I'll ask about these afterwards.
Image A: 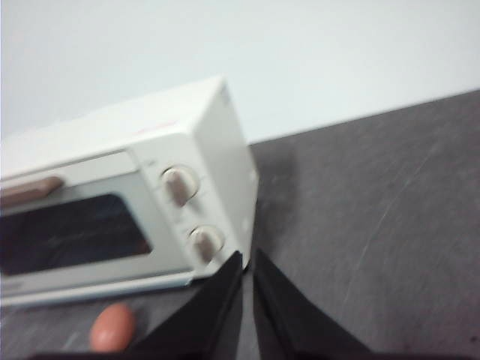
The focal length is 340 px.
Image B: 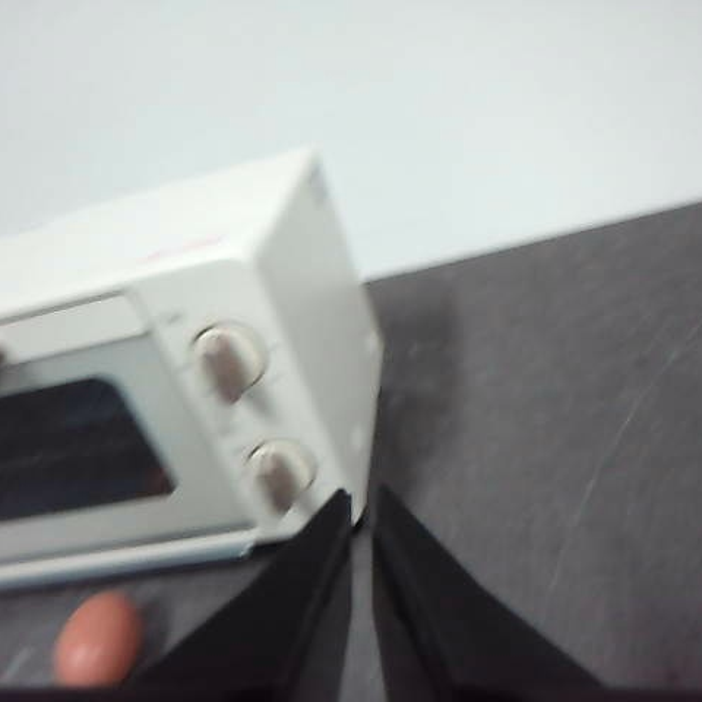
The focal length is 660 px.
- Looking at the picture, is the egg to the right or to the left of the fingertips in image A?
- left
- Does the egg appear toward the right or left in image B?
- left
